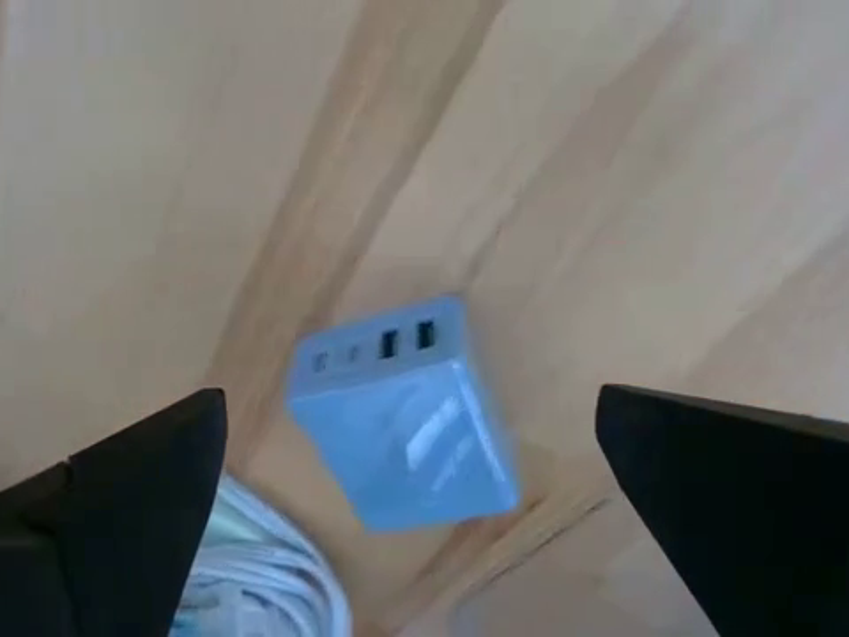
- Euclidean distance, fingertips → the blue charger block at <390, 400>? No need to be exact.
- 0.03 meters.
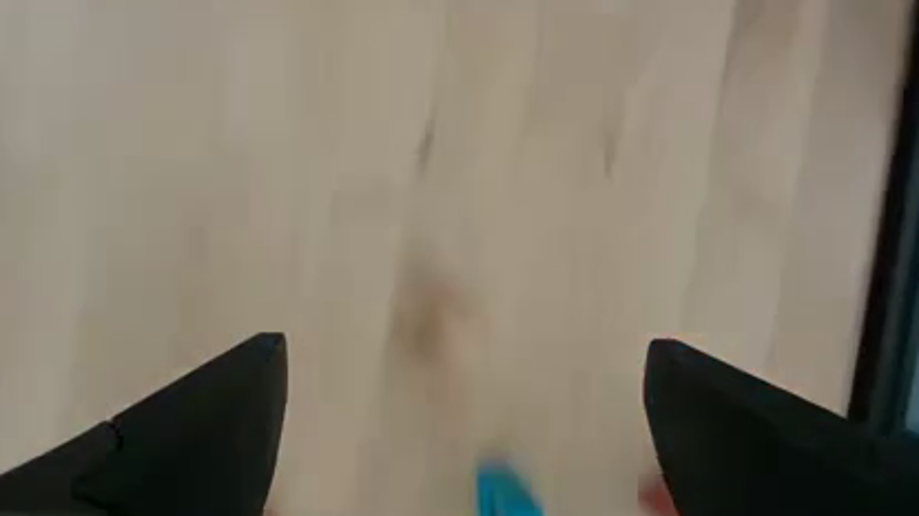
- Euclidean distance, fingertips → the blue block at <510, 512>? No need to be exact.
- 0.20 meters.
